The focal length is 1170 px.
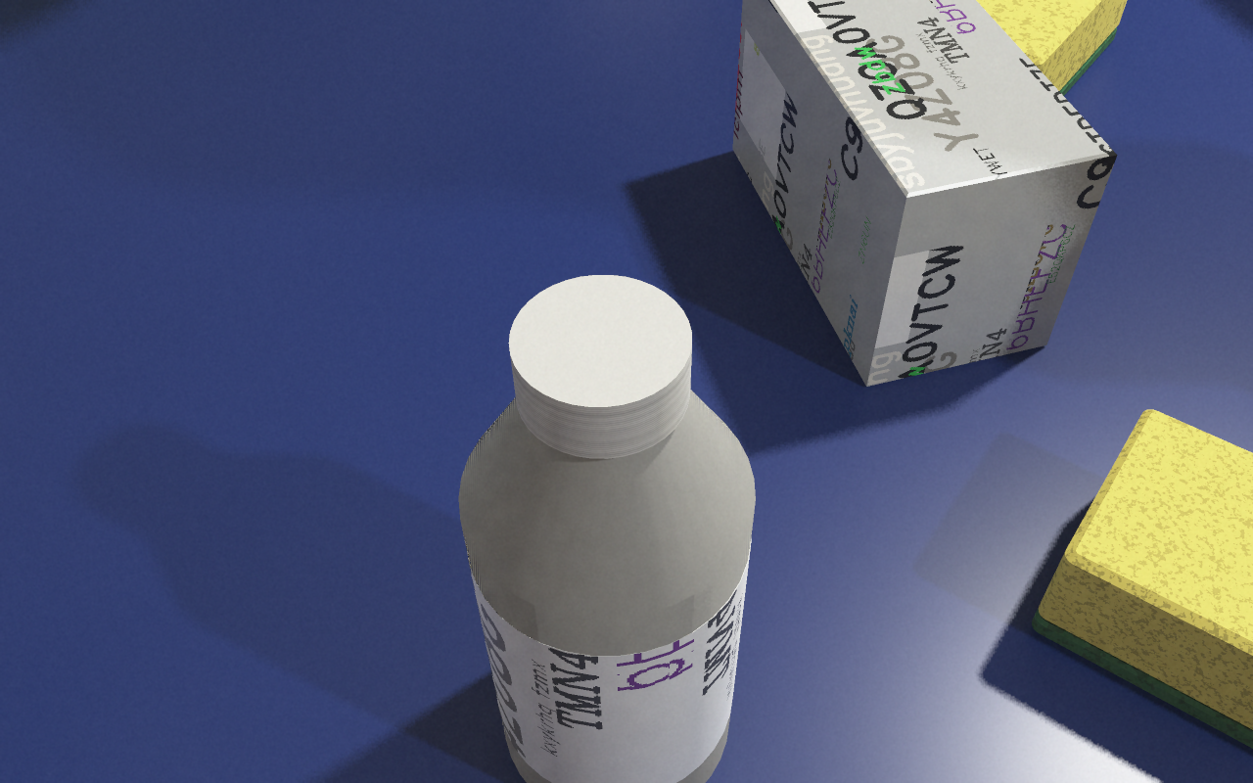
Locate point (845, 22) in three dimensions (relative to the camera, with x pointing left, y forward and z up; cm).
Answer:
(-6.7, 36.1, 11.4)

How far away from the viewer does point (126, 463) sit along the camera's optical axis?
0.348 meters

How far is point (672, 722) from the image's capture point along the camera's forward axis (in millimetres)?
241

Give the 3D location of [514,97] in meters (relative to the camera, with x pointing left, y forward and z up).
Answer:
(0.045, 0.468, 0.117)

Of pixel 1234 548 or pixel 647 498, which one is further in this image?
pixel 1234 548

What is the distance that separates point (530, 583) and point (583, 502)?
20 mm

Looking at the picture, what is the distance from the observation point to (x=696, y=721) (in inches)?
9.79

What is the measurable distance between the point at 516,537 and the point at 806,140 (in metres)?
0.207

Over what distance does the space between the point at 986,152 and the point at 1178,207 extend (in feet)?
0.463

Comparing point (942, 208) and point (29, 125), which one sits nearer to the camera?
point (942, 208)

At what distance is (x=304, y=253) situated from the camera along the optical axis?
40.8 centimetres

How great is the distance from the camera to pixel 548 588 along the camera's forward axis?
0.204 metres

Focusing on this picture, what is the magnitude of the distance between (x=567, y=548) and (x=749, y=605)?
0.407ft

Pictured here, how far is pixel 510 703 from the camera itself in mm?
251

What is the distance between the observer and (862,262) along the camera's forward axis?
34.4cm

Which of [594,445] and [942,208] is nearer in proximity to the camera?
[594,445]

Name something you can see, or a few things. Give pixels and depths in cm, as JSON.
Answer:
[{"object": "box", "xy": [916, 175], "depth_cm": 31.1}]

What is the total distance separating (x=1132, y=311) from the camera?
384 millimetres
